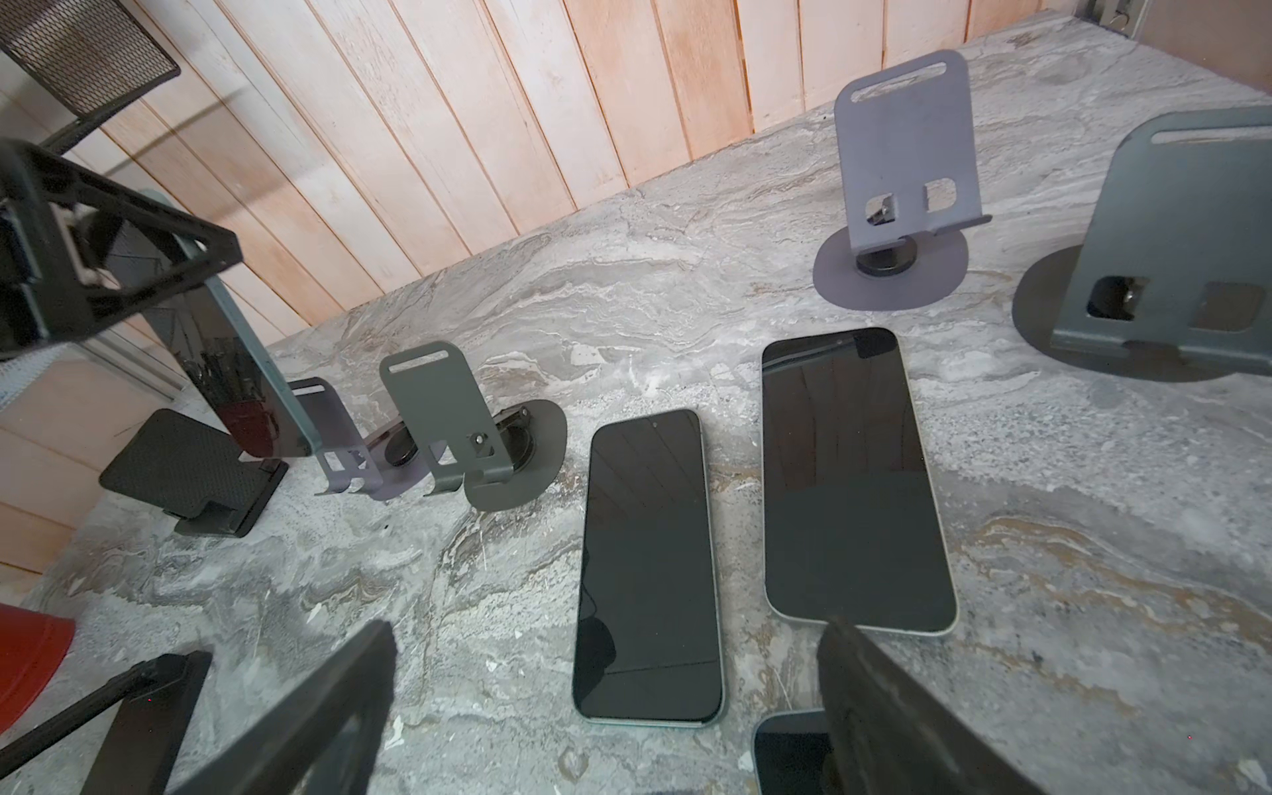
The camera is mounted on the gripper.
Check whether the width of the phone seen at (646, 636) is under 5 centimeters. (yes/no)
No.
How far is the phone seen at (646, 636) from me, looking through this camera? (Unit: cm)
21 centimeters.
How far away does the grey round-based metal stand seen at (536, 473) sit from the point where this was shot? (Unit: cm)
30 centimeters.
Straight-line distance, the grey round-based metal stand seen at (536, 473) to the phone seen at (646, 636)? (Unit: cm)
13 centimeters.
